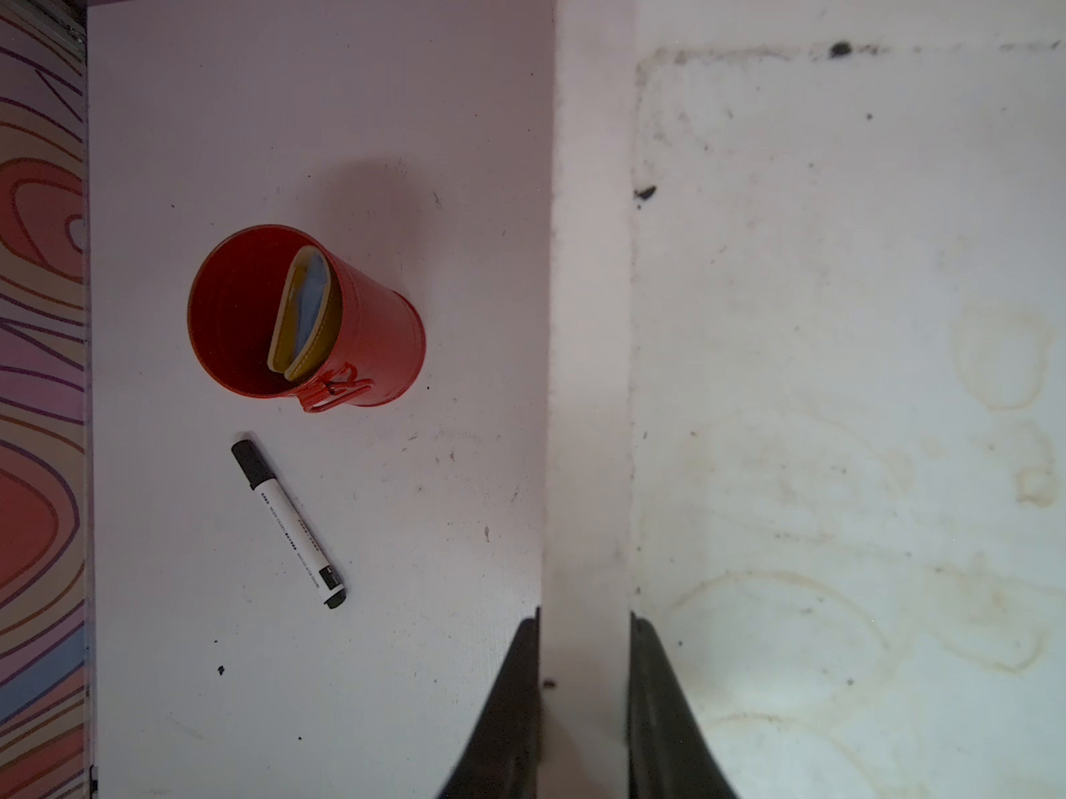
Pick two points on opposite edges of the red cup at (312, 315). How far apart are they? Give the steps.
Real size ~ 8.8 cm
Opposite edges: (259, 397), (346, 263)
Size in pixels = sqrt((346 - 259)**2 + (397 - 263)**2) = 160 px
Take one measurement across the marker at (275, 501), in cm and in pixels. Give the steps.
Real size ~ 14.8 cm
Opposite edges: (238, 442), (340, 604)
Size in pixels = sqrt((340 - 238)**2 + (604 - 442)**2) = 191 px
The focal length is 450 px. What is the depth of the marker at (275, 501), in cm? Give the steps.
Distance from the camera = focal length * real size / size in pixels = 450 * 14.8 / 191 = 34.9 cm
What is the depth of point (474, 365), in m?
0.358
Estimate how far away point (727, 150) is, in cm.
10.8
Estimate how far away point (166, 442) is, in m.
0.377
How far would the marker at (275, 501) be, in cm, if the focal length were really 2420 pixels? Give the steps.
Distance from the camera = focal length * real size / size in pixels = 2420 * 14.8 / 191 = 187.5 cm
